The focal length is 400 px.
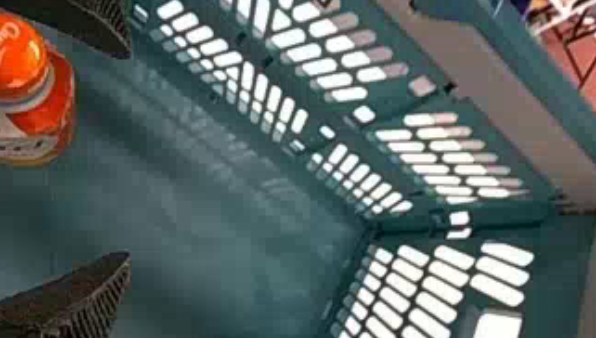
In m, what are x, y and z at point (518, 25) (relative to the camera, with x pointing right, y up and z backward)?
(0.101, 0.066, -0.184)

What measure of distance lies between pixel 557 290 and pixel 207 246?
0.25 metres

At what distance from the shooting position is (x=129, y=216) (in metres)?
0.32

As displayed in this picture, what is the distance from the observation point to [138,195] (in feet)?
1.05

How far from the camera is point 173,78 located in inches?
13.78

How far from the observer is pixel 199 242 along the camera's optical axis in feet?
1.11

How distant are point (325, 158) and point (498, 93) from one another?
17.0 cm

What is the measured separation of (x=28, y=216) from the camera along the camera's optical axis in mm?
283

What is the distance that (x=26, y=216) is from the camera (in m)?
0.28

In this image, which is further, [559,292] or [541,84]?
[559,292]

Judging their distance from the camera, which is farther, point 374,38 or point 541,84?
point 374,38

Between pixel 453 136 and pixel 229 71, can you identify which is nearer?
pixel 453 136

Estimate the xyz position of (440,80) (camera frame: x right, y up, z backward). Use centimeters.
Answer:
(7.9, 4.9, -22.1)

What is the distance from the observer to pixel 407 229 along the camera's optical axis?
1.229 feet

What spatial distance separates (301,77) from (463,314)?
0.19 m

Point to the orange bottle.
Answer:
(13, 123)

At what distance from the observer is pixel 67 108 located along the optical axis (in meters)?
0.23

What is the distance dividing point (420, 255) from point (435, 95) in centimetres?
15.7
